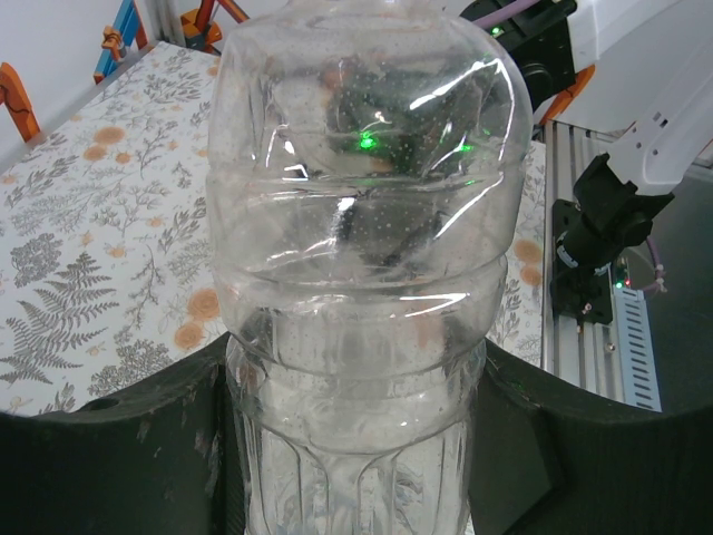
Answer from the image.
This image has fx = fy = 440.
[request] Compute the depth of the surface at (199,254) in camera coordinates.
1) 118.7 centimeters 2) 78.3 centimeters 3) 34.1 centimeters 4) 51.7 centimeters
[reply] 4)
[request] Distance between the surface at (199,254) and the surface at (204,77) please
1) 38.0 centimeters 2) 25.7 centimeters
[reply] 1)
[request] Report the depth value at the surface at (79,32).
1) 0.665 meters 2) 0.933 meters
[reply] 1)
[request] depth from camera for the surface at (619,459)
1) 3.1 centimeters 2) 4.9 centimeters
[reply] 2)
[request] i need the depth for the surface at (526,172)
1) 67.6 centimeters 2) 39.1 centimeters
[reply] 1)
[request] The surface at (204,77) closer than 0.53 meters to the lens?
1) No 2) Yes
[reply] 1)
